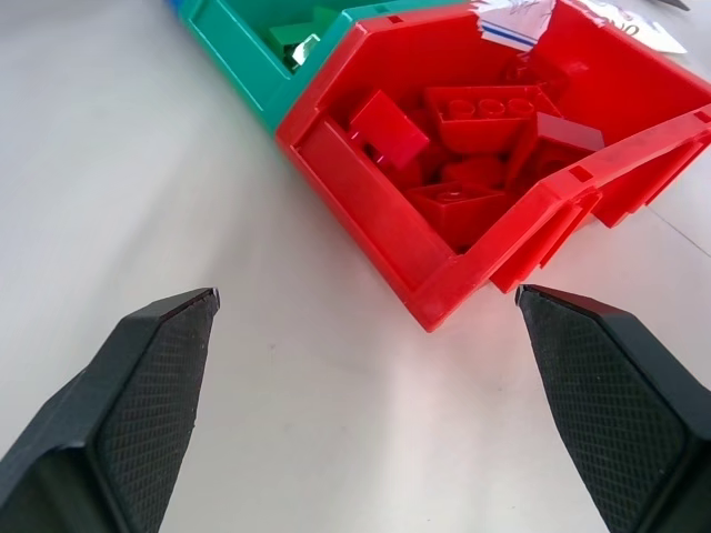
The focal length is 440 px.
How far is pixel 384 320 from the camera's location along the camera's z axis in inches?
7.58

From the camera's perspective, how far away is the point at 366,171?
0.607 feet

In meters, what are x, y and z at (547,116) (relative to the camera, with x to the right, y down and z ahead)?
(0.091, -0.069, 0.203)

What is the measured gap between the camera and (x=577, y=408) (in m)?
0.077

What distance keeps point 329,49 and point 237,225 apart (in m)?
0.090

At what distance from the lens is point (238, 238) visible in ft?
0.679

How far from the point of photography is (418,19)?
0.194 meters

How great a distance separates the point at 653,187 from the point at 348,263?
15.9cm

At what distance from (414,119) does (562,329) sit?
6.06 inches

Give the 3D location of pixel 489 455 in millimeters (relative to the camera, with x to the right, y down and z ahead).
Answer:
(53, 73, 167)

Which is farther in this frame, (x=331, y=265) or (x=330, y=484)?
(x=331, y=265)

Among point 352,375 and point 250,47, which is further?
point 250,47

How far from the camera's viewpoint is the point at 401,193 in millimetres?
196

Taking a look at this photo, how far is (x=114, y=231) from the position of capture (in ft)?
0.658

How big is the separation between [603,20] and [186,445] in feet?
0.924

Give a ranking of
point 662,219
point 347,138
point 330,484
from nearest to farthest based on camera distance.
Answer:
1. point 330,484
2. point 347,138
3. point 662,219

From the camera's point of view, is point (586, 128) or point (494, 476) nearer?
point (494, 476)

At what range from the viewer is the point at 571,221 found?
16.0 cm

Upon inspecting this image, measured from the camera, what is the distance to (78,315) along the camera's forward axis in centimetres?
17.4

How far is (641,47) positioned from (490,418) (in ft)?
0.678

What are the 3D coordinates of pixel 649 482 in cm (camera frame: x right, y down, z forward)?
(4.2, 3.0, 6.1)

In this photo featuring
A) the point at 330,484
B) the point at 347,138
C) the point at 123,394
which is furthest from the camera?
the point at 347,138

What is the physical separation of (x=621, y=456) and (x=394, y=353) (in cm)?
12.1
